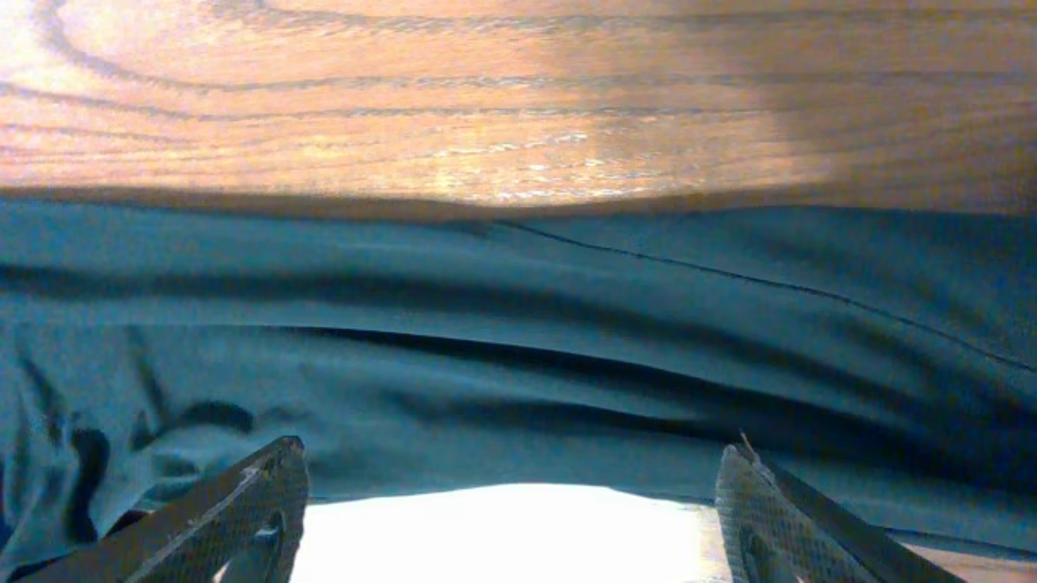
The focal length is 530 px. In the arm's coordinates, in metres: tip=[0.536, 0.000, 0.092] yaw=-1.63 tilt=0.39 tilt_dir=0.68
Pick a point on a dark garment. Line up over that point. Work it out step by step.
Dark garment: pixel (535, 350)
Spot straight below the gripper: (588, 347)
Error right in the image ≈ -0.020 m
Error up in the image ≈ -0.002 m
Image right, in the arm's axes = (cos(yaw), sin(yaw)) = (cos(-1.63), sin(-1.63)) = (-0.059, -0.998)
Image up, in the arm's axes = (-sin(yaw), cos(yaw)) = (0.998, -0.059)
Move = error right × image right + error up × image up = -0.020 × (-0.059, -0.998) + (-0.002) × (0.998, -0.059) = (-0.001, 0.020) m
New position = tip + move = (0.536, 0.000) + (-0.001, 0.020) = (0.535, 0.020) m
Length of the move = √((-0.001)² + 0.020²) = 0.02002 m
Lined up before moving (within 0.02 m)? 0.02002 ≥ 0.02, so no
